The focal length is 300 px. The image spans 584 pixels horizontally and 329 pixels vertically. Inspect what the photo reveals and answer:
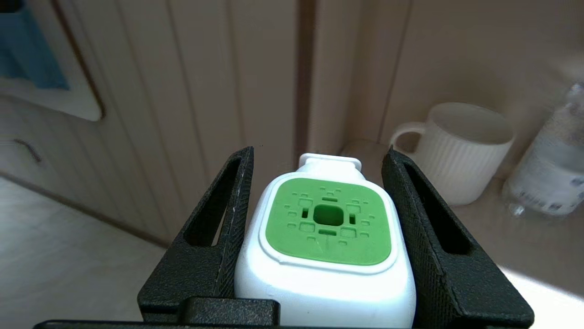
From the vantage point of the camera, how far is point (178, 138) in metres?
0.707

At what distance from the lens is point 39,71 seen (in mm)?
777

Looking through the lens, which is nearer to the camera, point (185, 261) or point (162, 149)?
point (185, 261)

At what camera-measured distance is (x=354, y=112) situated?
0.415 metres

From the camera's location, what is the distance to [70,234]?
1220 millimetres

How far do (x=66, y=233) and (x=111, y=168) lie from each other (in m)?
0.512

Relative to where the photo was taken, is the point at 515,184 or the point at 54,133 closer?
the point at 515,184

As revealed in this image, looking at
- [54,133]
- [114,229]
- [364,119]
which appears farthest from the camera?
[114,229]

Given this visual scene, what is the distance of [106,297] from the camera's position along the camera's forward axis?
1.019 meters

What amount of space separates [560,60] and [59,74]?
3.309 feet

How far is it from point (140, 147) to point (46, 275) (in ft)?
2.391

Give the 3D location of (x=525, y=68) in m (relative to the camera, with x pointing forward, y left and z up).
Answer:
(0.315, -0.251, 0.107)

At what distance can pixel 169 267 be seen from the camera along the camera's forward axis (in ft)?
0.236

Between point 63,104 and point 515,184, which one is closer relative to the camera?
point 515,184

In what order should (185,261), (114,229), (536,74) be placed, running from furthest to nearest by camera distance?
1. (114,229)
2. (536,74)
3. (185,261)

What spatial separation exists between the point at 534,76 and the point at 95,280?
1335 mm

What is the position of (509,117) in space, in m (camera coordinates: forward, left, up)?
(0.350, -0.259, 0.060)

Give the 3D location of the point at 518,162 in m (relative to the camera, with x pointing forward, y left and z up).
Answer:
(0.370, -0.285, 0.007)

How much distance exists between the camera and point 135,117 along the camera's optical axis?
0.733m

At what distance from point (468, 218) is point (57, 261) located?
139.5 centimetres

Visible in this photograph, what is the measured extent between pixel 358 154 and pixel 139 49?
487mm

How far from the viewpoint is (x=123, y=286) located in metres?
1.047

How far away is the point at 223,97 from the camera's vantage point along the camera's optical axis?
568 mm
